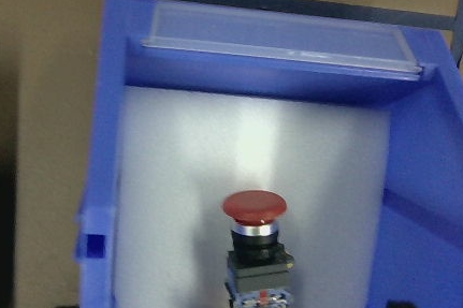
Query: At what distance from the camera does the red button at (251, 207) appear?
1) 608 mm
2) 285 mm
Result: 2) 285 mm
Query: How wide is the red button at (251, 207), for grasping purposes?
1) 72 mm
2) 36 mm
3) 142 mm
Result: 2) 36 mm
